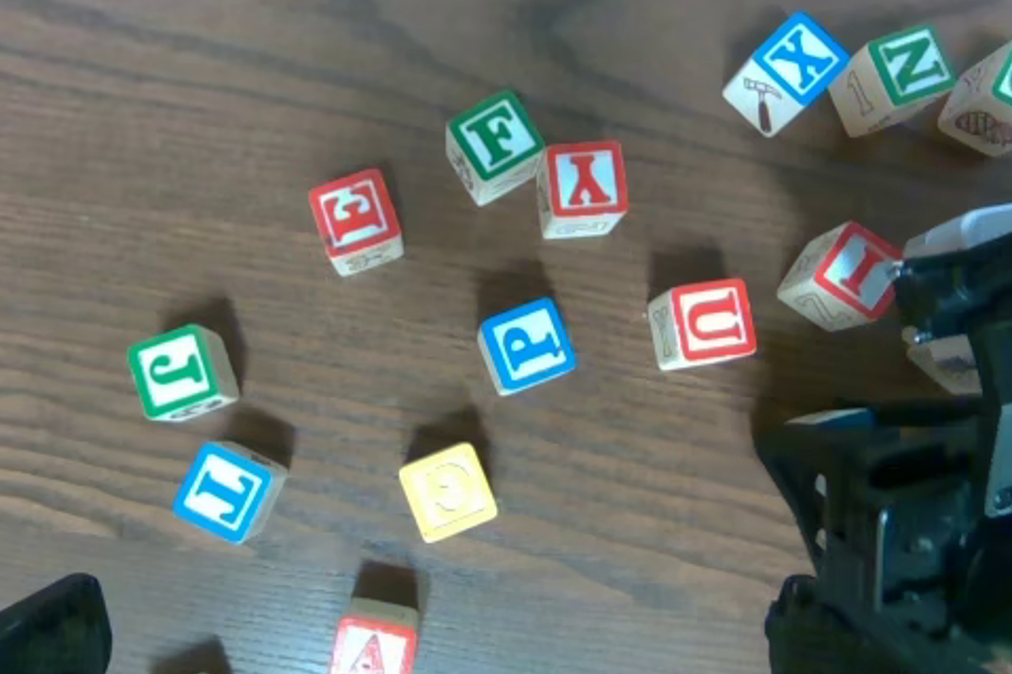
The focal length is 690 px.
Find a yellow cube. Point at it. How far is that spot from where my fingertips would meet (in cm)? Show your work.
Where the fingertips would meet: at (424, 616), depth ≈ 9.5 cm
Yellow cube: at (442, 478), depth ≈ 26.2 cm
Ahead = object depth - fingertip depth = 26.2 - 9.5 = 16.7 cm
Right of the fingertips ≈ 0.5 cm
Down from the fingertips ≈ 0.6 cm
Total distance = √(ahead² + right² + down²) = √(16.7² + 0.5² + 0.6²) = 16.7 cm
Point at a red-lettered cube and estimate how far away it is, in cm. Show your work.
Pixel: (349, 201)
Edges: (319, 235), (394, 210)
Span in the image = √((394 - 319)² + (235 - 210)²) = 79 px
Real span ≈ 3.1 cm
Distance from the camera = focal length · real span / span in the image = 690 · 3.1 / 79 = 27.1 cm
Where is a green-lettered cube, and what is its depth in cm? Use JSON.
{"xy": [180, 360], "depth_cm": 26.6}
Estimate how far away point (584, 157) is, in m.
0.273
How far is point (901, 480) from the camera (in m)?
0.202
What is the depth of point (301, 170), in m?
0.305
